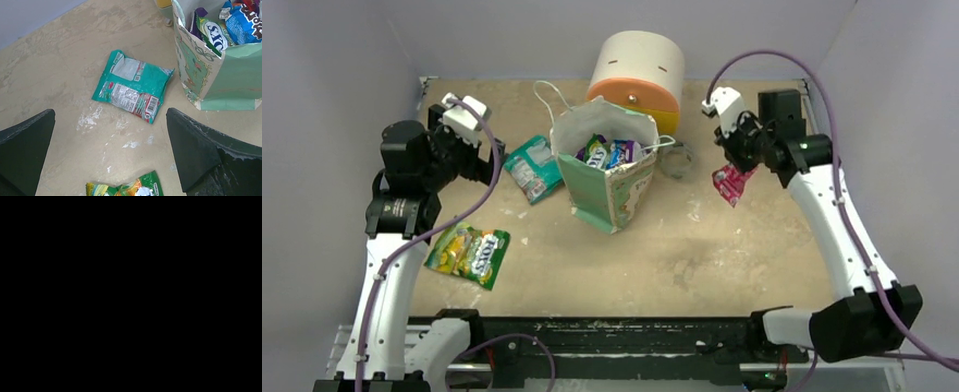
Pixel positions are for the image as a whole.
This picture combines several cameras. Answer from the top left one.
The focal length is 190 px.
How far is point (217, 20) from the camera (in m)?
0.345
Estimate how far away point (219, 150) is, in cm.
7.2
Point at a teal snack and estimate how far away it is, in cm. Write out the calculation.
Pixel: (132, 86)
Edge pixels: (102, 71), (164, 97)
Span in pixels = √((164 − 102)² + (97 − 71)²) = 67 px
True span ≈ 15.2 cm
Depth = focal length × true span ÷ span in pixels = 190 × 15.2 ÷ 67 = 43.1 cm
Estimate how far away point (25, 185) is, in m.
0.102
